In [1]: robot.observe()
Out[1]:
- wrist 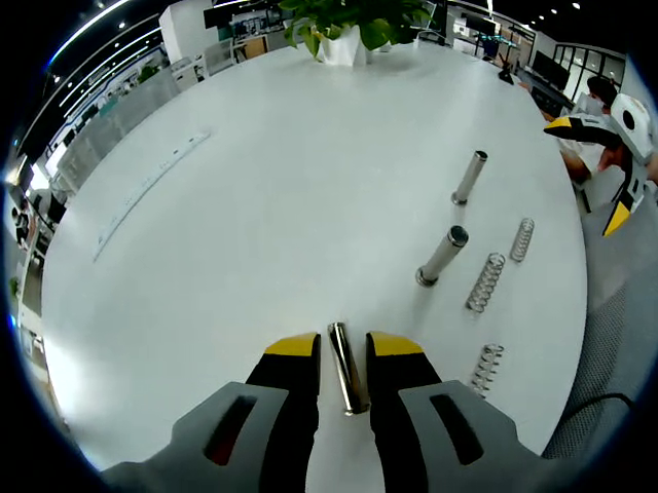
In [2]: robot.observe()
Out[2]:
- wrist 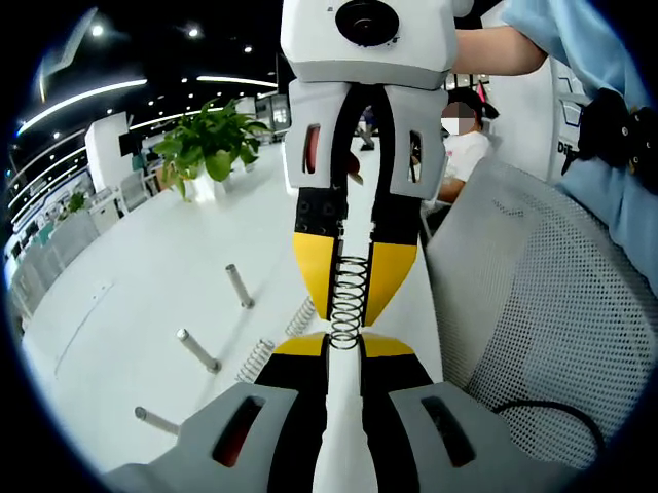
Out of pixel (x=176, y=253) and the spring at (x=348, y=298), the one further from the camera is pixel (x=176, y=253).
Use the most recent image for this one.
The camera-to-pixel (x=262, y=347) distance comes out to 178 millimeters.
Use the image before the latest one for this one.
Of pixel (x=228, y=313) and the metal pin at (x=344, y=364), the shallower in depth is the metal pin at (x=344, y=364).
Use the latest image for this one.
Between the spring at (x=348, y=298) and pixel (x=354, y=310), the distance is 8 millimeters.
